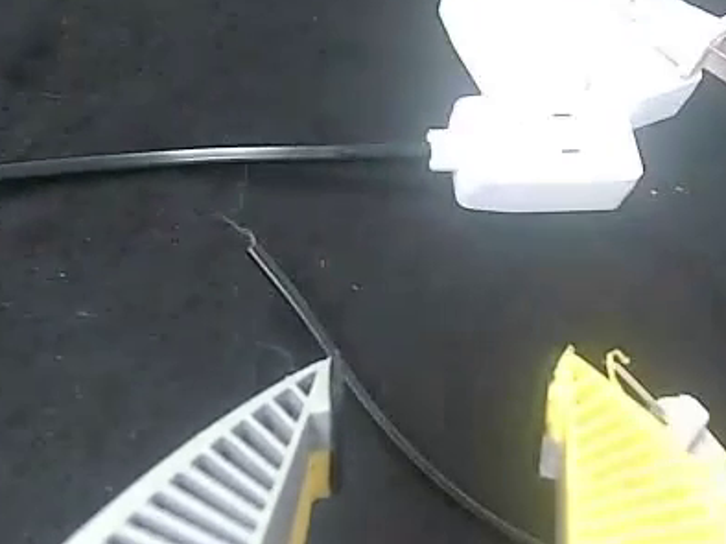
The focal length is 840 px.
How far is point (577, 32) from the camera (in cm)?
24.8
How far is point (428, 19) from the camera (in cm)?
26.2
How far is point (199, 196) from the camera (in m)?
0.217
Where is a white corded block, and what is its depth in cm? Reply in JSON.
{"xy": [515, 159], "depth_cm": 22.2}
